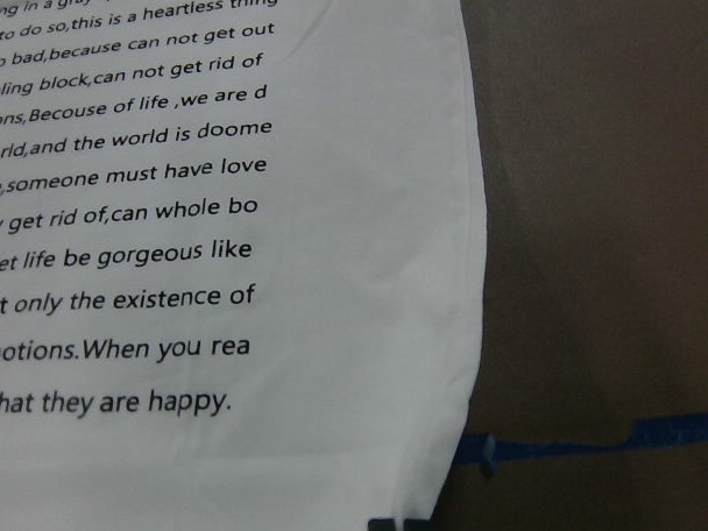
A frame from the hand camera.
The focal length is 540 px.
So how far away from us is the spot at pixel 465,57 in this picture in metres? Return JSON.
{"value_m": 0.269}
So how far away from us is the spot at pixel 213,75 in this picture in metres? Return JSON.
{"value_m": 0.288}
So how far away from us is the spot at pixel 599,360 in this picture in metres? Return JSON.
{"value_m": 0.205}
So how far away from us is the spot at pixel 518,56 in this picture in metres? Return JSON.
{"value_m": 0.268}
So how far away from us is the spot at pixel 75,40 in this picture in metres? Return JSON.
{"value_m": 0.314}
